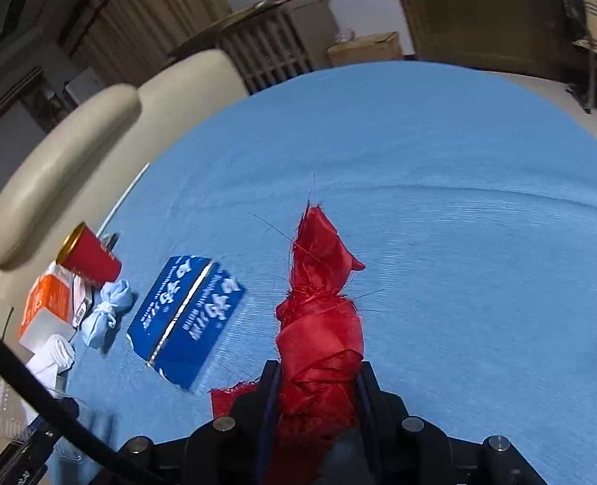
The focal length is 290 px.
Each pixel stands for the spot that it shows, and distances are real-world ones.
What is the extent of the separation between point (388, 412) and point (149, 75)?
4.08m

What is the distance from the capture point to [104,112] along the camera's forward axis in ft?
1.69

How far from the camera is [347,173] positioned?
270mm

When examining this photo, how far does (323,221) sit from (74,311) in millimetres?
410

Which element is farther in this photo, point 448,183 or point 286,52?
point 286,52

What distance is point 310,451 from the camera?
92mm

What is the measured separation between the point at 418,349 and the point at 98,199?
0.69 meters

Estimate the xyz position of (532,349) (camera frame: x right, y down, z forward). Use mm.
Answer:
(126, 51, 112)

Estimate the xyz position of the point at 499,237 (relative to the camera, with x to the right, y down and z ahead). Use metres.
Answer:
(0.134, -0.009, 0.164)

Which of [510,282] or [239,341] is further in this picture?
[239,341]

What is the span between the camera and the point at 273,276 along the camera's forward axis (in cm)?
22.0

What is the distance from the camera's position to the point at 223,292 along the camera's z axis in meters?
0.20

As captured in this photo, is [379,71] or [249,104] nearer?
[379,71]

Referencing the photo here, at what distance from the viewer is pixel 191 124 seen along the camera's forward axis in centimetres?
72.9

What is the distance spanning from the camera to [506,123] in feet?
0.79

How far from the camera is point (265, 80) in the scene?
197.1 centimetres

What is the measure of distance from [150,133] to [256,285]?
63.0 cm

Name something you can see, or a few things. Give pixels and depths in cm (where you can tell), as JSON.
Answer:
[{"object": "knotted light-blue wad", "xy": [107, 313], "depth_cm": 25.5}, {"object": "red cloth", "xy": [322, 318], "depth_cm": 11.1}, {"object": "red cup", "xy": [91, 261], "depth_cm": 30.8}, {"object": "orange-and-white box", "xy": [45, 308]}, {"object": "thin white stick", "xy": [123, 198], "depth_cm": 55.7}, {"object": "flattened blue box", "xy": [188, 318], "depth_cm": 18.4}]
